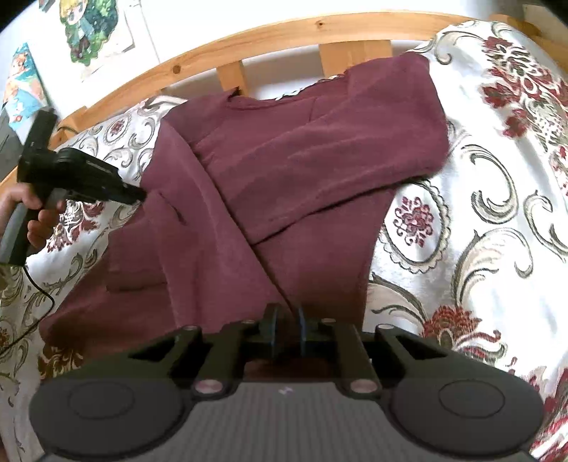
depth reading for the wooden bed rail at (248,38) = 343 millimeters.
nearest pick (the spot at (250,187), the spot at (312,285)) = The spot at (312,285).
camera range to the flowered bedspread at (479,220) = 152 millimeters.
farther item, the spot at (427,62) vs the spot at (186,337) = The spot at (427,62).
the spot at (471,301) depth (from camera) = 132 millimeters.
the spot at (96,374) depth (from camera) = 50 millimeters.
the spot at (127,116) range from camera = 434 millimeters.
